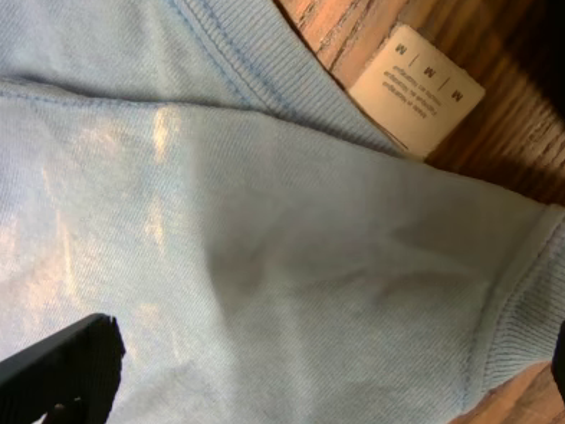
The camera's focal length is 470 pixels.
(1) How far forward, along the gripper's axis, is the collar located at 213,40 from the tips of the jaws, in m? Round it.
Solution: Something like 0.05 m.
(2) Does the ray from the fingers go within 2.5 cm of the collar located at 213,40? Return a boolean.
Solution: false
